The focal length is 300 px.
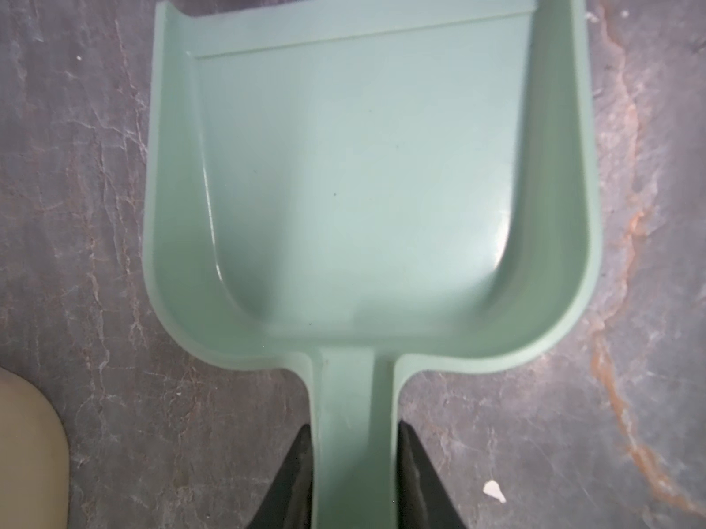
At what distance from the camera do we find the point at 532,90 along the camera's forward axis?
0.105 metres

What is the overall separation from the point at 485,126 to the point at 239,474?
18.3 cm

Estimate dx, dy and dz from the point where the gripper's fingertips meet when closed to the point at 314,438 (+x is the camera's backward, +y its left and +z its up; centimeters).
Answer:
(1.2, 1.1, 0.7)

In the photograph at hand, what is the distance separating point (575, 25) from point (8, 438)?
286mm

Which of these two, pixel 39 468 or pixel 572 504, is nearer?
pixel 572 504

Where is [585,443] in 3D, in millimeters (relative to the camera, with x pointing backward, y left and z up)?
(-115, -92, -66)

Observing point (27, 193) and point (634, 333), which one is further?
point (27, 193)

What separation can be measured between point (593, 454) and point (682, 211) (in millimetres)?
91

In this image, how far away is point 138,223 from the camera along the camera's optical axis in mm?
143

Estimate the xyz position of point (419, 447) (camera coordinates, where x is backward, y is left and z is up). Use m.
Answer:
(-0.079, -0.018, -0.046)

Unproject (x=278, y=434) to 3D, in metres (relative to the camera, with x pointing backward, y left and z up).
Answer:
(-0.141, 0.035, -0.076)

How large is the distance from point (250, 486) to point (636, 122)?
0.708 ft

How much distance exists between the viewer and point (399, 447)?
0.264ft

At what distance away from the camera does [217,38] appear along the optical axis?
4.78 inches

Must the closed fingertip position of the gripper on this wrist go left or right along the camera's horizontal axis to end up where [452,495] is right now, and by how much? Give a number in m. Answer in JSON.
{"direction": "right", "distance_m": 0.043}

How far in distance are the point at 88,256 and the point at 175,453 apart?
104 mm

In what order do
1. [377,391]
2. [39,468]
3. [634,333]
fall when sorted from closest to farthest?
[377,391] → [634,333] → [39,468]

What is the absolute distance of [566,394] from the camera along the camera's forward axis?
0.114 meters

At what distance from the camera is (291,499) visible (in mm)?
62

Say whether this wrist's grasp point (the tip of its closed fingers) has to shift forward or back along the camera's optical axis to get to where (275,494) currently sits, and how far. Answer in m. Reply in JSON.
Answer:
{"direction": "back", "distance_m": 0.028}

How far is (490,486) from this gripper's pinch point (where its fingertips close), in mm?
75

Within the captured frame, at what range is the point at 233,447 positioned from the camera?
14.7cm

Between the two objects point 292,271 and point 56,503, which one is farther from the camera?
point 56,503

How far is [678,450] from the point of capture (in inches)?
4.28

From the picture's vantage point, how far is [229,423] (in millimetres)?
146

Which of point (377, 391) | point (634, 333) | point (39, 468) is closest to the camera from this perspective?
point (377, 391)
